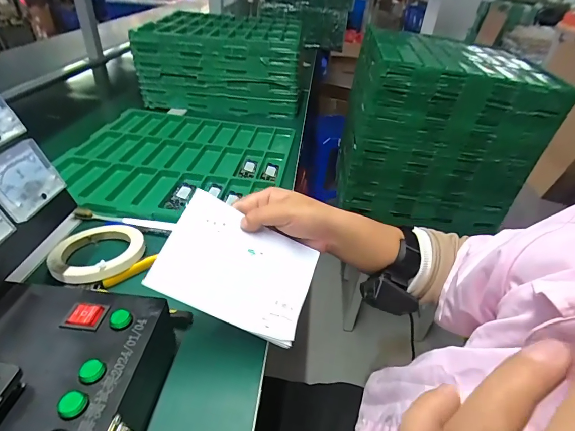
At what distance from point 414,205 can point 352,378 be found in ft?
2.201

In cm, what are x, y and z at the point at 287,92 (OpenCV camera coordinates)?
(-0.1, -32.0, 89.1)

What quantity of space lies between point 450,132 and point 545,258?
1.962 feet

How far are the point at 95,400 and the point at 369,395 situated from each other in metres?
0.286

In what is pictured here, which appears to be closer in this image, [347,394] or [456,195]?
[347,394]

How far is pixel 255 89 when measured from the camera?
0.896 m

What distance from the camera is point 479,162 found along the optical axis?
2.590 feet

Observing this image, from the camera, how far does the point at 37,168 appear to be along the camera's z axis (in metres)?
0.344

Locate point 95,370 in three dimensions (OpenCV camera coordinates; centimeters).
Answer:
(-13.8, 11.2, 24.8)

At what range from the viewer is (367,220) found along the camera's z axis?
0.389 meters

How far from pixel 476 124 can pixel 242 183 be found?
522mm

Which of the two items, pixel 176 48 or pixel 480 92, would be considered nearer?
pixel 480 92

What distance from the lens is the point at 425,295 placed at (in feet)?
1.356

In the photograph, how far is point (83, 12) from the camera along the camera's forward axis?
4.130 ft

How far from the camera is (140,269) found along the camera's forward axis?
0.419 meters

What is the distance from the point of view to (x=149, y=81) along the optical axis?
91.1 centimetres

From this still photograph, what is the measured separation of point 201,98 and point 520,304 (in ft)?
2.865

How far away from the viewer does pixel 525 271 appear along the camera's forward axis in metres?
0.242

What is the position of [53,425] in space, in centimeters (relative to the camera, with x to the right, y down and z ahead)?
(-15.2, 13.6, 22.3)

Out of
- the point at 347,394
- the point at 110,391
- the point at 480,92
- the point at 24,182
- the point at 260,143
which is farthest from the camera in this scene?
the point at 260,143

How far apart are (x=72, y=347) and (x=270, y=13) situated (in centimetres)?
211.2

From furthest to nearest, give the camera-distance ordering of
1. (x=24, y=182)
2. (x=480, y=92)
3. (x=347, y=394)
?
(x=480, y=92) > (x=347, y=394) > (x=24, y=182)

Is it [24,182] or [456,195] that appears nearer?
[24,182]
